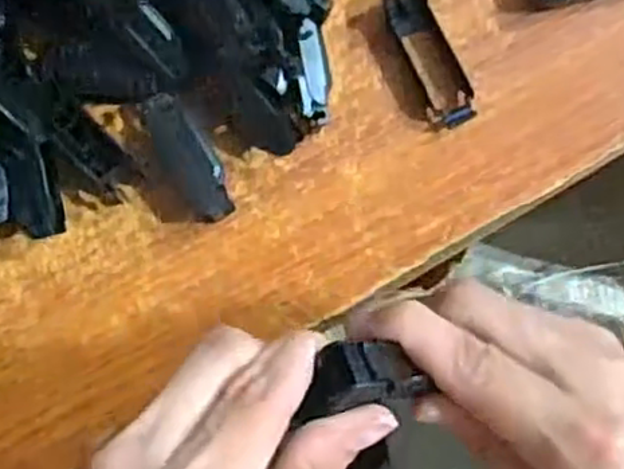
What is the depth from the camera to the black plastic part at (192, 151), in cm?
31.9
